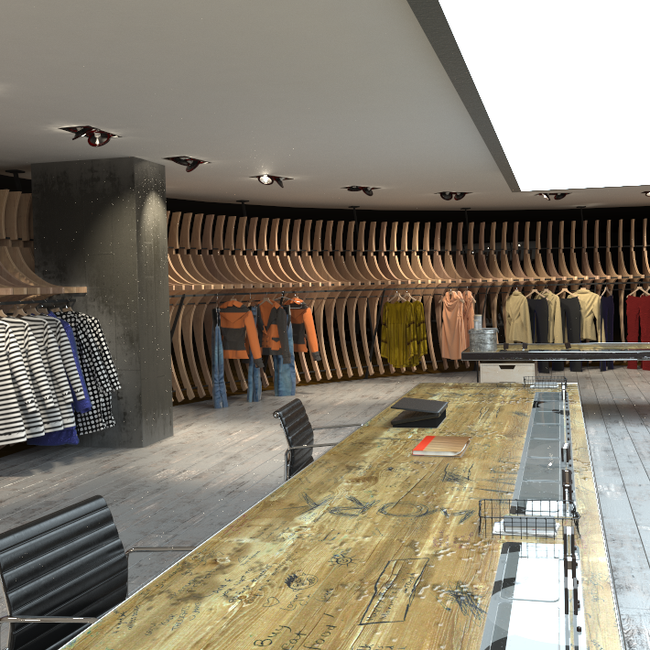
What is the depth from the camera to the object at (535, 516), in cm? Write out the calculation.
Opposite edges: (478, 514), (579, 518)
Physical span parallel to the image plane: about 30.8 cm
Span in the image = sqrt((579 - 478)^2 + (518 - 514)^2) = 101 px
Focal length: about 810 px
Depth = focal length * physical span / span in the image = 810 * 30.8 / 101 = 247.0 cm
